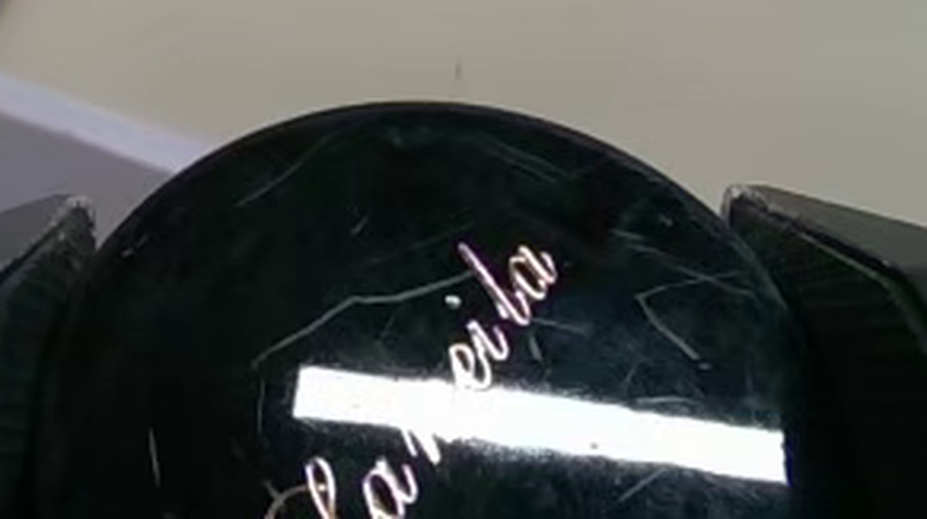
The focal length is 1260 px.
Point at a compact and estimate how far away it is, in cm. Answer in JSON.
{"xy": [444, 460], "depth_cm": 7.2}
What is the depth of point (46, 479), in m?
0.075
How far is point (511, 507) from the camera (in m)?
0.070
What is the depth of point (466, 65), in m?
0.202
